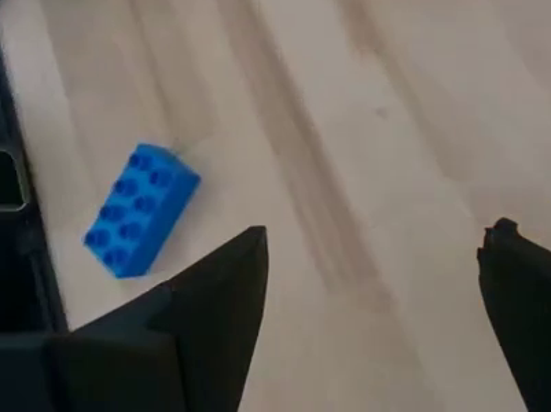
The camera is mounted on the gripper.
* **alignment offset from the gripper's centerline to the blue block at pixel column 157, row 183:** 0.10 m left / 0.03 m down.
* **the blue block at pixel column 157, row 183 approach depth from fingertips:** 0.11 m.
